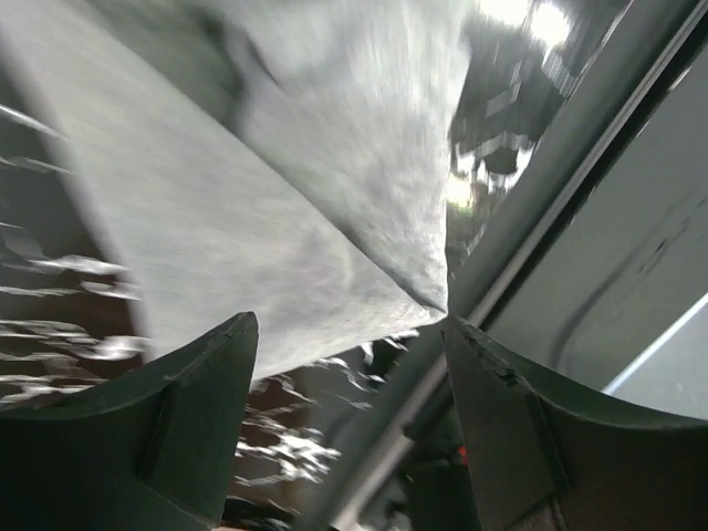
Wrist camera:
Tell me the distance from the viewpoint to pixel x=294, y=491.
38.1 cm
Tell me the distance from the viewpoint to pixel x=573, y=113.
21.1 cm
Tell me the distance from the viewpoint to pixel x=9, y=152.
19.9 cm
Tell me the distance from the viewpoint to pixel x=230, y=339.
11.8 cm
